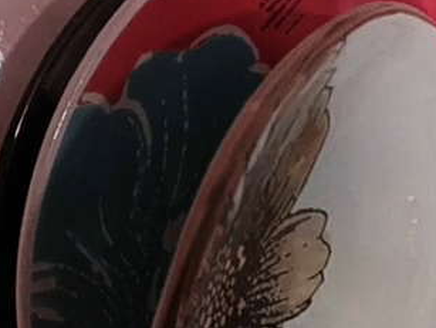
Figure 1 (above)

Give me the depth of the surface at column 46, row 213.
0.091 meters
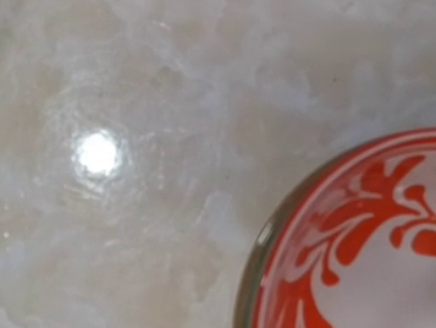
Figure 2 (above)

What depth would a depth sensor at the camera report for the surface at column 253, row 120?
0.243 meters
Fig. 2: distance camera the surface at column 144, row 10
0.251 meters
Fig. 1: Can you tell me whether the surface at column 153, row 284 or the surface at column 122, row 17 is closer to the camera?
the surface at column 122, row 17
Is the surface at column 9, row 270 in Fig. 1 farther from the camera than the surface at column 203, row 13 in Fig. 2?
no
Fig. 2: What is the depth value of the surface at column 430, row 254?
0.203 meters
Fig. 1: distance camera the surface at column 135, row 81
0.105 meters
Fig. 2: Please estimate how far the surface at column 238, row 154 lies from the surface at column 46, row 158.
0.076 meters
